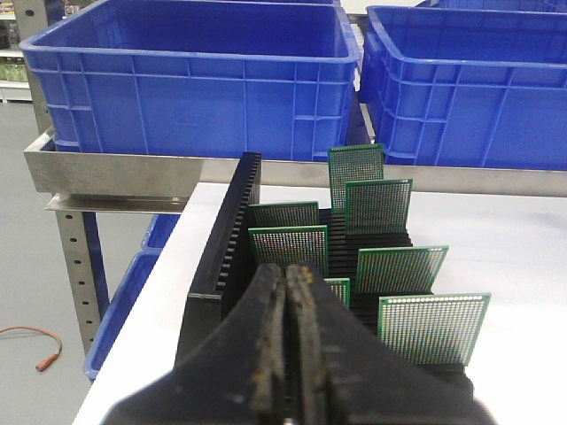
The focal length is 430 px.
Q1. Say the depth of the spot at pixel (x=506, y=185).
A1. 24 inches

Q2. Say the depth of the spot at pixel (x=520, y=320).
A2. 15 inches

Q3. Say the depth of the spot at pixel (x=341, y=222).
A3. 19 inches

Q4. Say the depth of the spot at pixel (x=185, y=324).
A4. 10 inches

